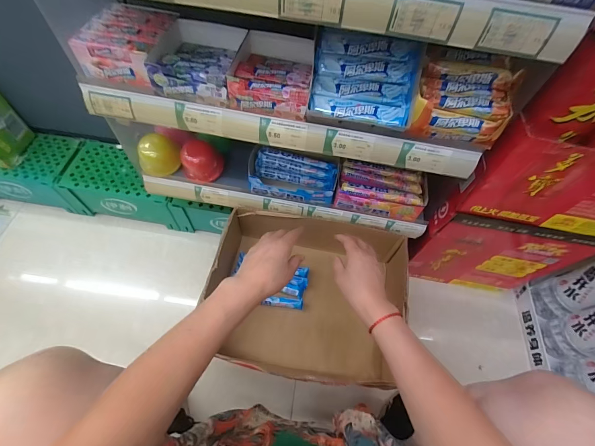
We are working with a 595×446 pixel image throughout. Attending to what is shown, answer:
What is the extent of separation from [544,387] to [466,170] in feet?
0.920

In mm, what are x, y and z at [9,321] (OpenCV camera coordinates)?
(-669, 228, 714)

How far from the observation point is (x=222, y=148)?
661 millimetres

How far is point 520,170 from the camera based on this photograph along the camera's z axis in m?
0.431

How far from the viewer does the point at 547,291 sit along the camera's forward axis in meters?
0.757

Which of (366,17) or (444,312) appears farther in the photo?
(444,312)

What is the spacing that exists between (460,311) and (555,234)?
0.337 meters

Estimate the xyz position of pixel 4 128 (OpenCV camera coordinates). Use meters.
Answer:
(-0.692, -0.223, 0.725)

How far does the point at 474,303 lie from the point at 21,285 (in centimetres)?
113.0

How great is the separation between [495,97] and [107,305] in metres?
0.880

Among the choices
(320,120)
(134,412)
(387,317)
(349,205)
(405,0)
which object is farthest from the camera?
(349,205)

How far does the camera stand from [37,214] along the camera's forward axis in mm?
825

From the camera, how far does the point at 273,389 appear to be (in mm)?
664

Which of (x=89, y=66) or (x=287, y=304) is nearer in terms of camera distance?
(x=89, y=66)

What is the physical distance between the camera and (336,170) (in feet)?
2.011

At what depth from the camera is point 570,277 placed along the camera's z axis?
68.7 centimetres

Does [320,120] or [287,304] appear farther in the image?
[287,304]

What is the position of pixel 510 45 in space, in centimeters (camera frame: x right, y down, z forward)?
(21.3, -17.8, 30.7)

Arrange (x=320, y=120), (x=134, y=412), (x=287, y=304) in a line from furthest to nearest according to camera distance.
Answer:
(x=287, y=304)
(x=320, y=120)
(x=134, y=412)

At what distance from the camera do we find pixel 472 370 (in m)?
0.735

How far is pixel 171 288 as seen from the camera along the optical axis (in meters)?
0.772

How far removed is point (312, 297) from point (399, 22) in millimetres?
522

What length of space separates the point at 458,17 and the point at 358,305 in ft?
1.098
